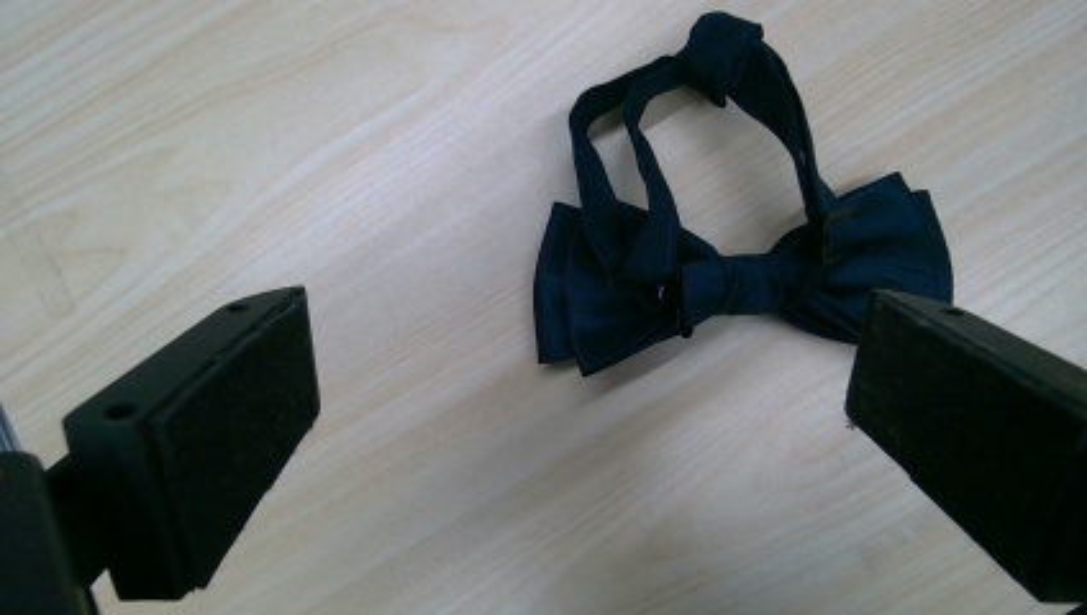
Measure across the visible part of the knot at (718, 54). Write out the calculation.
True span ≈ 1.7 cm
Endpoints: (689, 39), (741, 67)
Span in pixels = √((741 - 689)² + (67 - 39)²) = 59 px
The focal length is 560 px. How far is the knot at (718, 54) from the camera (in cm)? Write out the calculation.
Distance from the camera = focal length · true span / span in pixels = 560 · 1.7 / 59 = 16.1 cm
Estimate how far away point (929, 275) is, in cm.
15.5
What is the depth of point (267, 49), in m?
0.18
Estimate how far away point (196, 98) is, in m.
0.18
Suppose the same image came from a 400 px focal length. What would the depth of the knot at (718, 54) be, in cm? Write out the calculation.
Distance from the camera = focal length · true span / span in pixels = 400 · 1.7 / 59 = 11.5 cm
